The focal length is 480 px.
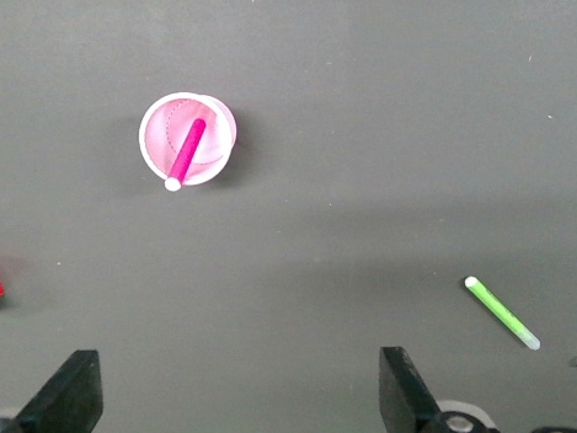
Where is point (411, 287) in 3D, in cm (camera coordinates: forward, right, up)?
(60.7, 15.4, -8.8)

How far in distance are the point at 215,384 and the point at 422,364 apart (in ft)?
0.90

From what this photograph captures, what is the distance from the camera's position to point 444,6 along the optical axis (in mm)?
520

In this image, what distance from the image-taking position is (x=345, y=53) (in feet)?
1.74

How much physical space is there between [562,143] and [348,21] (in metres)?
0.29

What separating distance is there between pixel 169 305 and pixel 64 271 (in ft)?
0.45

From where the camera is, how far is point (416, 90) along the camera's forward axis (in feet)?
1.78

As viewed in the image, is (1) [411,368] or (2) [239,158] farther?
(2) [239,158]

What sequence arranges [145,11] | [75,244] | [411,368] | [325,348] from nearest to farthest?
1. [411,368]
2. [145,11]
3. [75,244]
4. [325,348]

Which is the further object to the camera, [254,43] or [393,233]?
[393,233]

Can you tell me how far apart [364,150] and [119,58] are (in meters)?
0.30

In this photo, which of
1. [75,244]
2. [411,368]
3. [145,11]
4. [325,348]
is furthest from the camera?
[325,348]

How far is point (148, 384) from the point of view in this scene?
25.11 inches

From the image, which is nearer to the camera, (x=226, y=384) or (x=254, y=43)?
(x=254, y=43)

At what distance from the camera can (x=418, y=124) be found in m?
0.55

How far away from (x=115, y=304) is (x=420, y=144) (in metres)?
0.43

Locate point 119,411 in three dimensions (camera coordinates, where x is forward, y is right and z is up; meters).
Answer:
(0.649, -0.230, -0.266)

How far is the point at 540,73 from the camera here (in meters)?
0.54

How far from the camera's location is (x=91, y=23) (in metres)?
0.52

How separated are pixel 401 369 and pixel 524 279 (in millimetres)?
543

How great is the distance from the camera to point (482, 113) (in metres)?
0.55

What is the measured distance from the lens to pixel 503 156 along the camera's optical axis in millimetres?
565

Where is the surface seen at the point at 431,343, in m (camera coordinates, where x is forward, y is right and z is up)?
(0.629, 0.184, -0.165)
